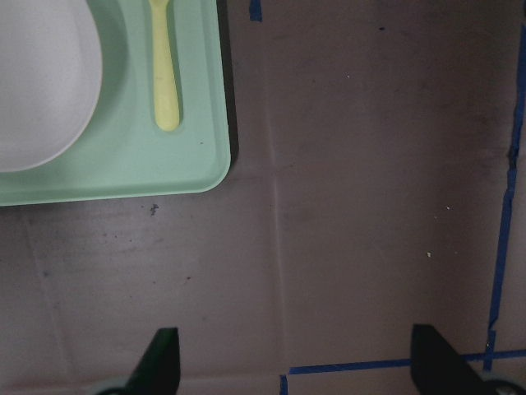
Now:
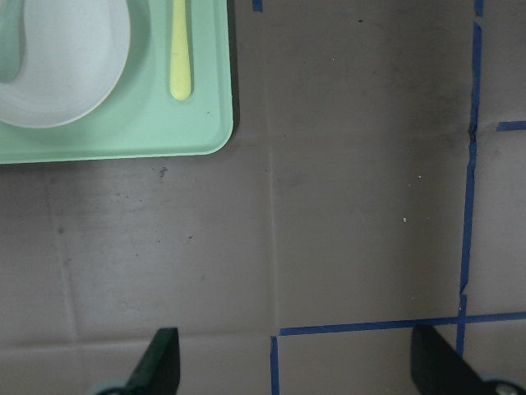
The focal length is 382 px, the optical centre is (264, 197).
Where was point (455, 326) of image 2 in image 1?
[482, 362]
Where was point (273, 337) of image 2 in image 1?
[282, 376]
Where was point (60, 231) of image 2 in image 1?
[45, 274]
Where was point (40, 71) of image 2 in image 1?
[4, 102]
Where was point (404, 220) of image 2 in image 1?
[429, 255]
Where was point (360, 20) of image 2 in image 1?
[381, 28]
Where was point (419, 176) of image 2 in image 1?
[447, 207]
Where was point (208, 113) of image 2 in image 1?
[201, 143]
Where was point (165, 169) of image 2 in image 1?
[156, 206]
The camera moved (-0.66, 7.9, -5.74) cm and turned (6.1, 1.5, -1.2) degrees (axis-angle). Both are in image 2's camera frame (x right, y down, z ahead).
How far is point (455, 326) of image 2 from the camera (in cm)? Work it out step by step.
Match in image 1: (482, 362)
Lens distortion: small
Corrected for the turn = (482, 362) rotated by (-6.1, -1.5, 1.2) degrees = (476, 415)
Shift in y = 415 - 326 = 89 px
Pixels from centre = 415 - 197 = 218 px
Depth = (focal length * move down - pixels from centre * move ahead) / shift = (382 * 7.9 - 218 * (-5.74)) / 89 = (3017.8 - (-1251.32)) / 89 = 4269.12 / 89 = 48.0 cm
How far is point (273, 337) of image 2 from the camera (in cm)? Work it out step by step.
Match in image 1: (282, 376)
Lens distortion: small
Corrected for the turn = (282, 376) rotated by (-6.1, -1.5, 1.2) degrees = (268, 429)
Shift in y = 429 - 337 = 92 px
Pixels from centre = 429 - 197 = 232 px
Depth = (focal length * move down - pixels from centre * move ahead) / shift = (382 * 7.9 - 232 * (-5.74)) / 92 = (3017.8 - (-1331.68)) / 92 = 4349.48 / 92 = 47.3 cm
